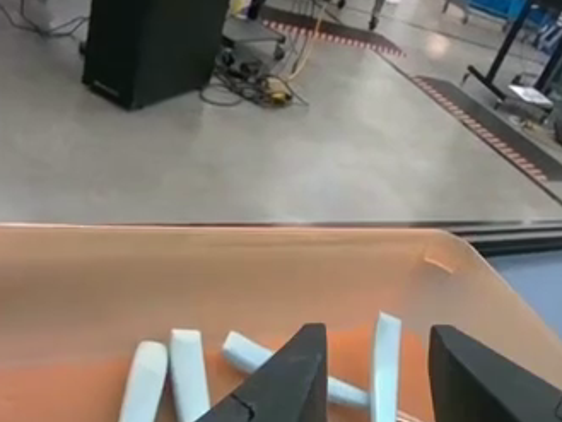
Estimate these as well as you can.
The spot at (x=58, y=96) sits 2.3 m from the camera.
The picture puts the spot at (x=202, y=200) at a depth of 2.0 m.
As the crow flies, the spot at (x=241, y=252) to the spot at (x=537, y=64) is 5.5 m.
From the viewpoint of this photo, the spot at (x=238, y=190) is 2.2 m away.
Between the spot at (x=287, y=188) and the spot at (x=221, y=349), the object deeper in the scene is the spot at (x=287, y=188).
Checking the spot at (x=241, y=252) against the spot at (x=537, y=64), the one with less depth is the spot at (x=241, y=252).
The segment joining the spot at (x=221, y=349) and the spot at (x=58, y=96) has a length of 2.3 m.
